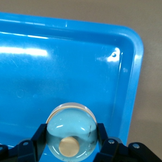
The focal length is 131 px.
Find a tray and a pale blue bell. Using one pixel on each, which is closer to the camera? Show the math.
Tray: at (133, 84), depth ≈ 19.2 cm
Pale blue bell: at (73, 118), depth ≈ 13.4 cm
Compare the depths: 13.4 < 19.2
Closer: pale blue bell
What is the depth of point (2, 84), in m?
0.245
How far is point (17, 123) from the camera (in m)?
0.250
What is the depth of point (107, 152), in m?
0.095
